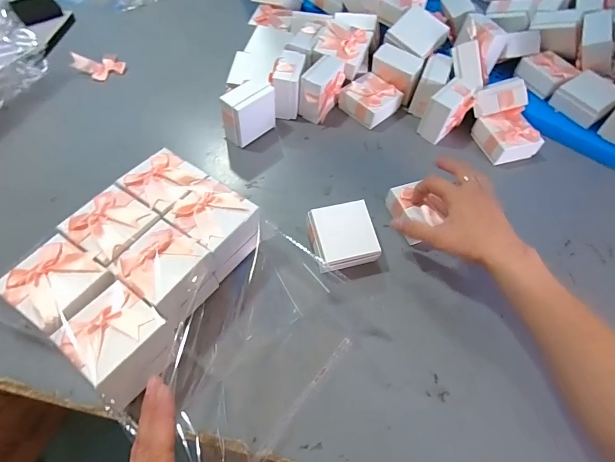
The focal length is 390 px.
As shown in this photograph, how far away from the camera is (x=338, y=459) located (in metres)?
0.36

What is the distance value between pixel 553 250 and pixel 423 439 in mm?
312

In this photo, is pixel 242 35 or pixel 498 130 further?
pixel 242 35

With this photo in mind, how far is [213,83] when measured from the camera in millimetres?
616

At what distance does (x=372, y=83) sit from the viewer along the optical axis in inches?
23.83

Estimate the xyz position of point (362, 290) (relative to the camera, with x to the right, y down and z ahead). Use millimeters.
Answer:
(62, 67, 440)

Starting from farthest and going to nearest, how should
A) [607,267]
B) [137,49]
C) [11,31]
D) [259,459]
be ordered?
[137,49]
[11,31]
[607,267]
[259,459]

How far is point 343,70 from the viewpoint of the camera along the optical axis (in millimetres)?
579

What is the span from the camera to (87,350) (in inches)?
12.35

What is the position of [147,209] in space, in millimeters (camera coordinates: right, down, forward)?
(-164, -22, 398)

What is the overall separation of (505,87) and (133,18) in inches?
25.97

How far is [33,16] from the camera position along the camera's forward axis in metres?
0.68

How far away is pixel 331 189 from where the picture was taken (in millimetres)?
531

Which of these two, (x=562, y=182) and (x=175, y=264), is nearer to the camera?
(x=175, y=264)

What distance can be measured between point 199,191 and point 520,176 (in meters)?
0.47

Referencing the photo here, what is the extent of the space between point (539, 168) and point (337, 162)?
1.021ft

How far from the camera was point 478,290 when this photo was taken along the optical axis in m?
0.46

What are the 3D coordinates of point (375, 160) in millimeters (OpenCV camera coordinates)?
(101, -104, 574)

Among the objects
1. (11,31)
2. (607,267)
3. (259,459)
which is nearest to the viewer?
(259,459)

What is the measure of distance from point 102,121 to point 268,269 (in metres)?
0.37

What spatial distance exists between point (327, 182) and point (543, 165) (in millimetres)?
338

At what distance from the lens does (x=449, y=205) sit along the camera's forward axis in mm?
425
